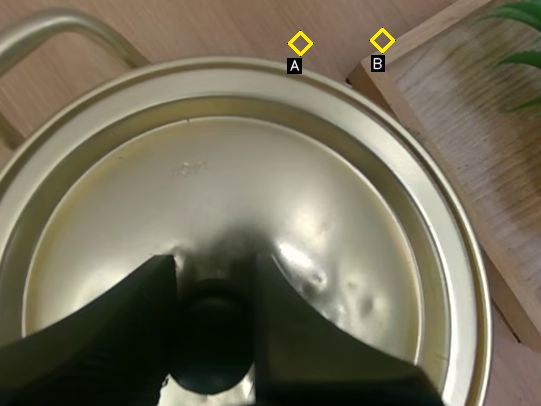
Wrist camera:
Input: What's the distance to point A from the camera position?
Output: 20.9 cm.
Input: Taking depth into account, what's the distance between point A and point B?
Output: 4.3 cm
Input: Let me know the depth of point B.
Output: It's roughly 21.0 cm from the lens.
